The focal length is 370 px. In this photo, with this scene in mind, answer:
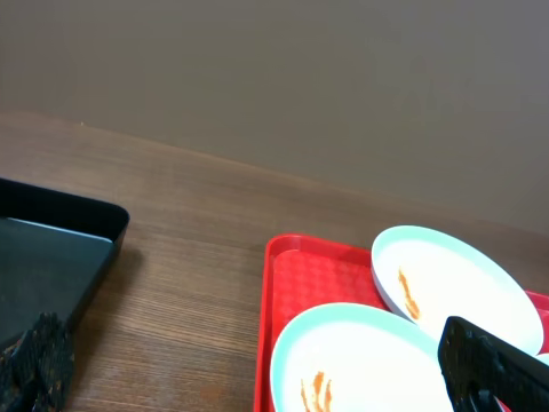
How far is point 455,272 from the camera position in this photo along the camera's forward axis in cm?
46.1

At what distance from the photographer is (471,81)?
557 millimetres

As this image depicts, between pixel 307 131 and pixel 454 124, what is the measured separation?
228 millimetres

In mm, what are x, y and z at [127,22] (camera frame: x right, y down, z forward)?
(-208, -260, 513)

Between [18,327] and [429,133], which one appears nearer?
[18,327]

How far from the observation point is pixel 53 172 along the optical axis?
44.6 cm

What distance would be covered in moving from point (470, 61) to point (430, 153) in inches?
5.71

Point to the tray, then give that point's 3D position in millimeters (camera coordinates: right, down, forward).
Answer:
[299, 275], at (25, 73, 396)

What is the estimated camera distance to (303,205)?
546 millimetres

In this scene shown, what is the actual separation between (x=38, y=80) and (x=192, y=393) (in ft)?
1.76

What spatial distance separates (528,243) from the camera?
645mm

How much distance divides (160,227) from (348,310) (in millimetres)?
218

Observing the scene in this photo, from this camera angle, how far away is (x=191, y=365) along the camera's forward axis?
272mm

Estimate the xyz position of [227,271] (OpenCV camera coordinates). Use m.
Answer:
(-0.049, 0.067, 0.375)

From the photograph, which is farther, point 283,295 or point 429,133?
point 429,133

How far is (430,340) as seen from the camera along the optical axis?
1.113ft

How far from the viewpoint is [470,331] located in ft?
0.28

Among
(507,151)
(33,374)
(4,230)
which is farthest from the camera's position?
(507,151)
